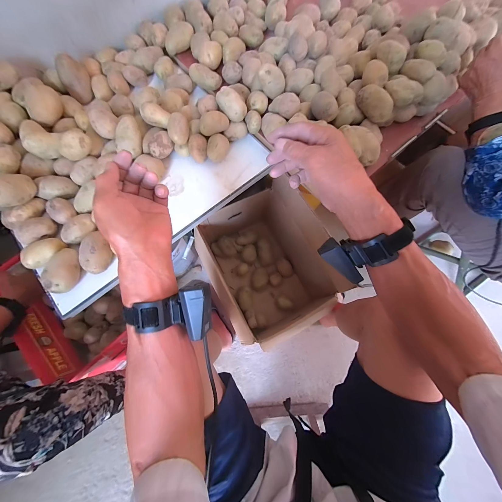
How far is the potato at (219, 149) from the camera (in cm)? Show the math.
Opposite edges: (218, 133), (218, 162)
Actual span ≈ 7.1 cm
Apparent span = 162 − 133 = 29 px
Focal length ≈ 220 px
Distance from the camera = focal length × actual span / apparent span = 220 × 7.1 / 29 = 53.9 cm
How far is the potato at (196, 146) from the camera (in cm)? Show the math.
Opposite edges: (198, 133), (198, 163)
Actual span ≈ 7.1 cm
Apparent span = 163 − 133 = 30 px
Distance from the camera = focal length × actual span / apparent span = 220 × 7.1 / 30 = 52.1 cm
